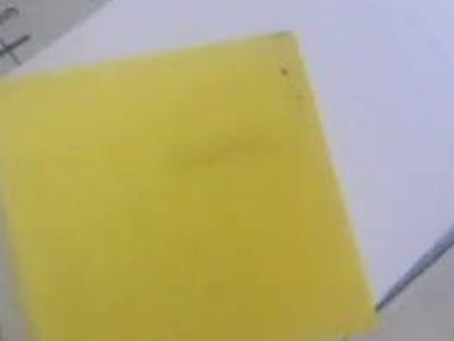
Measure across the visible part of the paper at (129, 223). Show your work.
Real size ≈ 6.1 cm
Edges: (12, 258), (331, 165)
Apparent size = sqrt((331 - 12)^2 + (258 - 165)^2) = 332 px
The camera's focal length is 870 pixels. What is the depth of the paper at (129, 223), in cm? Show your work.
Depth = focal length * real size / apparent size = 870 * 6.1 / 332 = 16.0 cm
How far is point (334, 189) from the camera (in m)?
0.17
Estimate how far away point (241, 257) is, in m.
0.16
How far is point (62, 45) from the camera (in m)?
0.22
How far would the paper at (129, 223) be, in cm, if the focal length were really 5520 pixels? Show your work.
Depth = focal length * real size / apparent size = 5520 * 6.1 / 332 = 101.4 cm
